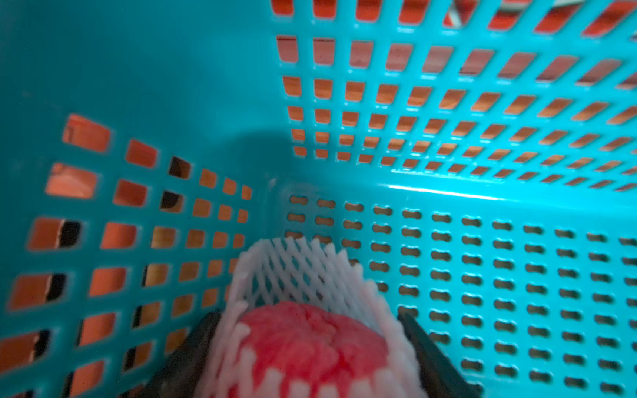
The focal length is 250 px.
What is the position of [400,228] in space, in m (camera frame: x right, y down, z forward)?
(0.046, 0.015, 0.142)

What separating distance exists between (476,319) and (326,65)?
14.2 centimetres

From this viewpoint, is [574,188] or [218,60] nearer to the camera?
[218,60]

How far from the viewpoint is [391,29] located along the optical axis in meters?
0.067

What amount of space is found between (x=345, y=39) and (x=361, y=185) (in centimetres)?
8.4

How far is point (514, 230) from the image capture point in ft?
0.460

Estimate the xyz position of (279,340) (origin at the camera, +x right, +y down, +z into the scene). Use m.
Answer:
(-0.011, 0.037, 0.072)

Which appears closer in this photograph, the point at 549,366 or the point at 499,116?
the point at 499,116

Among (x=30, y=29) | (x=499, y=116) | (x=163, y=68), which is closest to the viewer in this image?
(x=30, y=29)

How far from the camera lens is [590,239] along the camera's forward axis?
14.0 cm

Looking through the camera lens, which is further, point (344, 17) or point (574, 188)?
point (574, 188)

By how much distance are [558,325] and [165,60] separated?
8.01 inches

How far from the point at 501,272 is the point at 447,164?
0.203ft

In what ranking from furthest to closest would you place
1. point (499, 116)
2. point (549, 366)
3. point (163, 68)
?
point (549, 366)
point (499, 116)
point (163, 68)

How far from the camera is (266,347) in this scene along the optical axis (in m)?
0.071

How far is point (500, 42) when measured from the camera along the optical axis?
0.069 m

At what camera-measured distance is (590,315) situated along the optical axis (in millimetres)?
135

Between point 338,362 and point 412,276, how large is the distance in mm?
84

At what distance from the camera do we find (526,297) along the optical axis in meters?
0.137

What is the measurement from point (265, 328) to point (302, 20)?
0.083m

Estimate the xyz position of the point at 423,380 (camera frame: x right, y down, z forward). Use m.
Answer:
(0.027, 0.044, 0.069)

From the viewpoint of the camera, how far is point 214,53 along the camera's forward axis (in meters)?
0.071

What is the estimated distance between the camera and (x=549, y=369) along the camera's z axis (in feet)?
0.435
